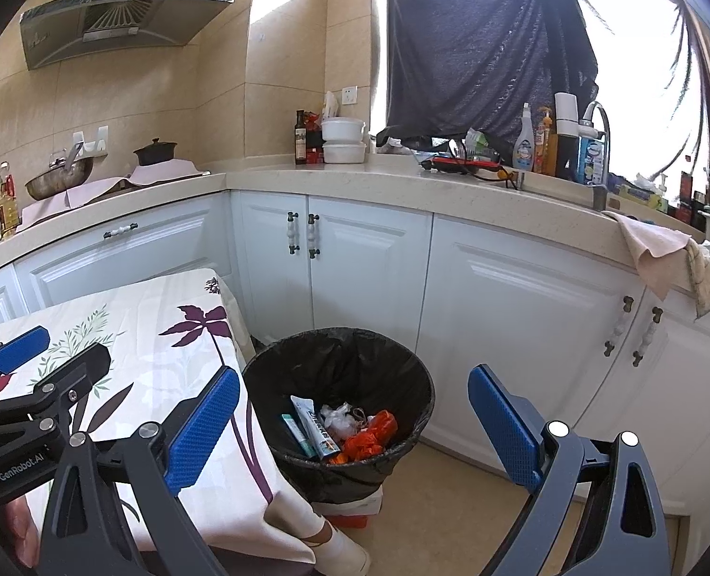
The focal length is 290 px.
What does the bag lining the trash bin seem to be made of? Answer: It seems to be made of thin black plastic.
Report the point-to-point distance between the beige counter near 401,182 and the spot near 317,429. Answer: 451 mm
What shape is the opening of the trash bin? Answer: The opening of the bin is round.
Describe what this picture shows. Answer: Gripper jaws with blue pads reach into a kitchen with white cabinets, a beige counter, a table with a floral cloth, and a lined bin holding some trash.
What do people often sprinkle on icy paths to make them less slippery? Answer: Salt or sand
